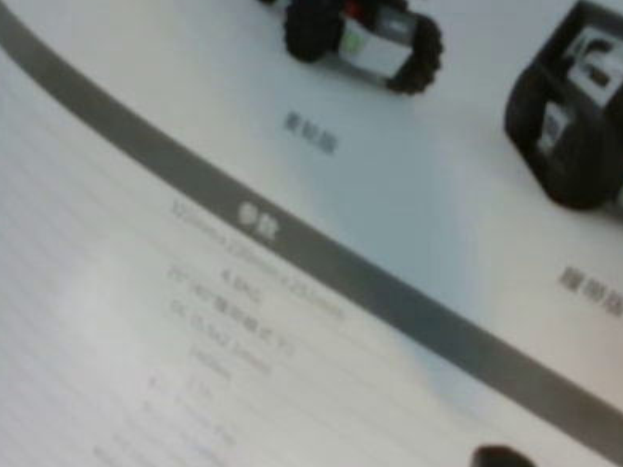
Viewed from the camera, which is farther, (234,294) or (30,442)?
(30,442)

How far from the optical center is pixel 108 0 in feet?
0.546

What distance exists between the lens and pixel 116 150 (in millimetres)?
170

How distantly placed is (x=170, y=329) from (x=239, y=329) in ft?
0.050

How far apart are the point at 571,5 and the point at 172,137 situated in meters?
0.069

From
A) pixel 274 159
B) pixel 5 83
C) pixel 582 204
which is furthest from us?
pixel 5 83

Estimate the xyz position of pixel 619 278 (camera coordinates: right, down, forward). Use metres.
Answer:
(0.041, 0.006, 0.128)

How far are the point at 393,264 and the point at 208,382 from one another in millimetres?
44

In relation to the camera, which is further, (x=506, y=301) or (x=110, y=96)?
(x=110, y=96)

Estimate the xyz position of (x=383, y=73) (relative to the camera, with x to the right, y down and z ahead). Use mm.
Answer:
(10, -22, 136)

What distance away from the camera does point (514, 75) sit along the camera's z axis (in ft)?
0.421

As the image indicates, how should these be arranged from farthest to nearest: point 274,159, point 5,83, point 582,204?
point 5,83 > point 274,159 > point 582,204

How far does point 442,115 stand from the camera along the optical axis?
0.441ft

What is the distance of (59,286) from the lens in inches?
7.24

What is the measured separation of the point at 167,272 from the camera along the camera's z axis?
0.167 meters

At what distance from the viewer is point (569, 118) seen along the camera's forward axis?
0.124m

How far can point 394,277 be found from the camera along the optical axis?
5.66 inches

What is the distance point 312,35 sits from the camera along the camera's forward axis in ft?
0.455

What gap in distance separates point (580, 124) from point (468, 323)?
0.034m

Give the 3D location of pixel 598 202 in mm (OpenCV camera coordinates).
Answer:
(37, -4, 124)

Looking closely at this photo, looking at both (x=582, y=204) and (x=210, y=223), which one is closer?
(x=582, y=204)
